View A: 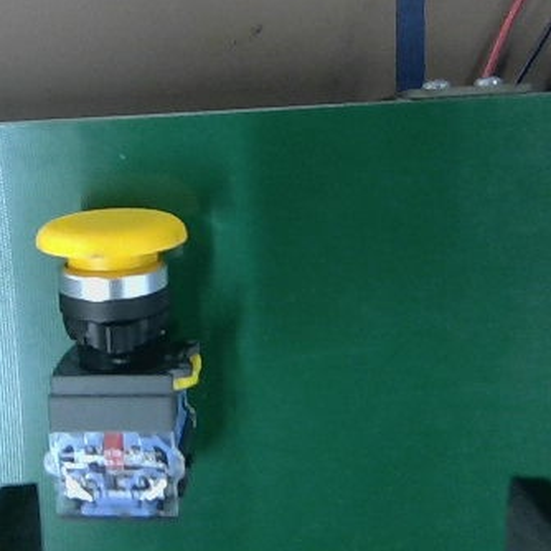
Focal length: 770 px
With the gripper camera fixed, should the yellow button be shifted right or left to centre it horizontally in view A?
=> right
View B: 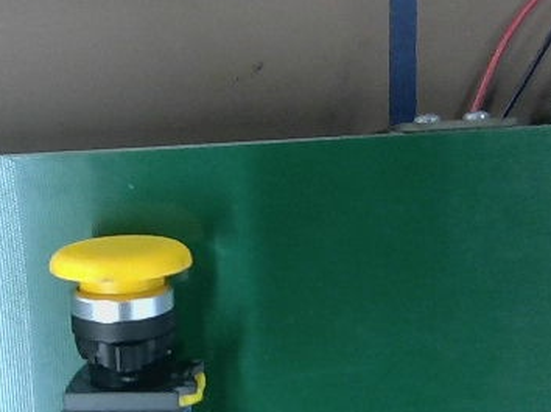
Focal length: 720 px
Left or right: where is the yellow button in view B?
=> left
